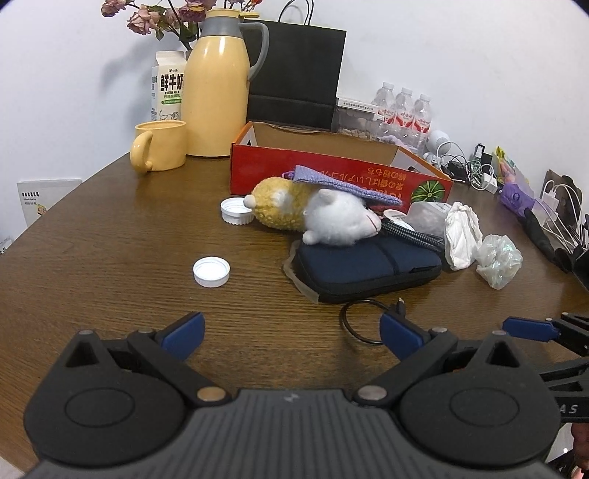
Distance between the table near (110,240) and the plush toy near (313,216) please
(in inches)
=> roughly 8.2 inches
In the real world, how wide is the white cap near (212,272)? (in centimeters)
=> roughly 3.1 centimeters
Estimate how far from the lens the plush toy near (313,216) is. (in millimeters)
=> roughly 218 millimeters
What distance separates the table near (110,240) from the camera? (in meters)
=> roughly 0.242 meters
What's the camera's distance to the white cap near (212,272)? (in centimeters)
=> roughly 21.2 centimeters
